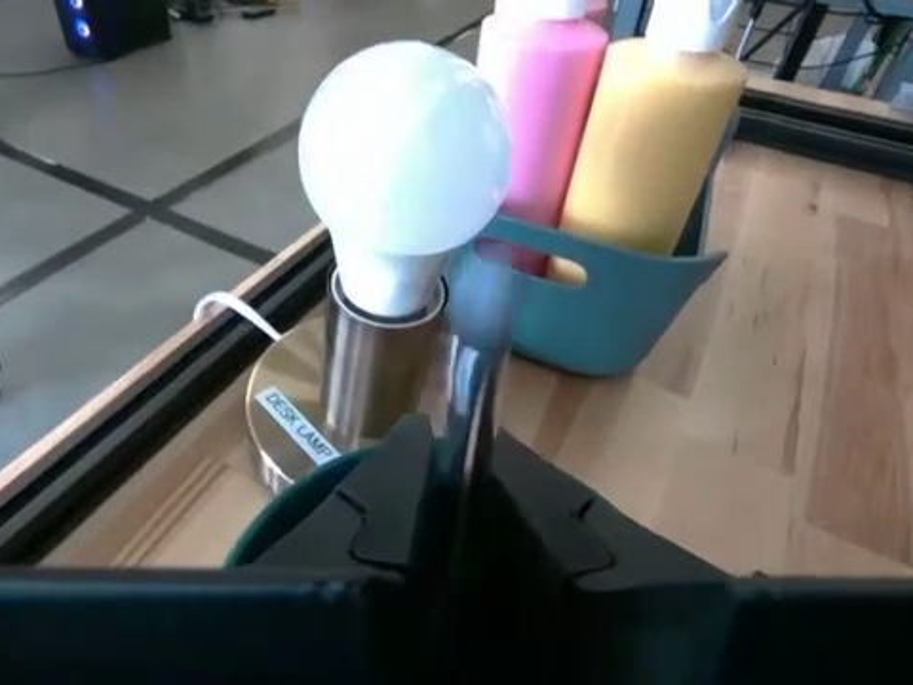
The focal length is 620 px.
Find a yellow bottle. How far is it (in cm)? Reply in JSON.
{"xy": [670, 88], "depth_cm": 21.0}
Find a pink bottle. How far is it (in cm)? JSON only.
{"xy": [544, 44], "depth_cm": 22.5}
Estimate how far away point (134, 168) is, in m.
2.162
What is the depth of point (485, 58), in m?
0.244
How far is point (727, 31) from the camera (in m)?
0.207
